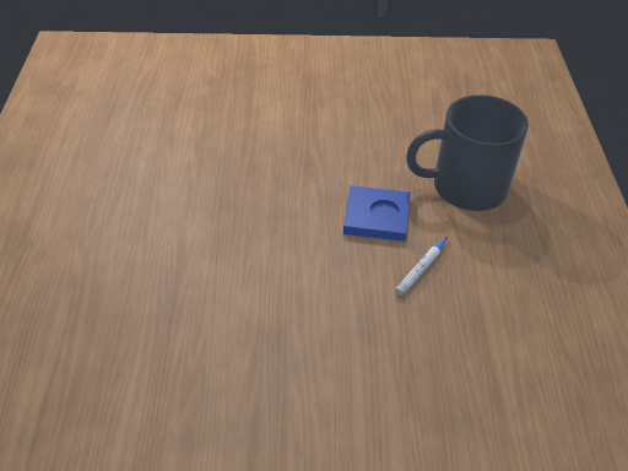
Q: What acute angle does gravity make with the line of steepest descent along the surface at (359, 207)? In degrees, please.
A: 90
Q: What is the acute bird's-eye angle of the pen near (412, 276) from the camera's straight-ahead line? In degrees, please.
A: 36
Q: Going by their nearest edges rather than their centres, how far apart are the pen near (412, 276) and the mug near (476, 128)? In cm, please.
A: 5.0
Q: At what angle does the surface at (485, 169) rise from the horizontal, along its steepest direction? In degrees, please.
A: 90
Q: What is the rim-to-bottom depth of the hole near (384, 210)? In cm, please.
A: 0.5
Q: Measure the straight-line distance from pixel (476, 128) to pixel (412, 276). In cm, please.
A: 19.7
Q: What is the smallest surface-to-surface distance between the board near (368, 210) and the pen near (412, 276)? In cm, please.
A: 2.7
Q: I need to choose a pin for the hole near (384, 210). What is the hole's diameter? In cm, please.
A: 3.0
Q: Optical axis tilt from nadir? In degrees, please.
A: 43
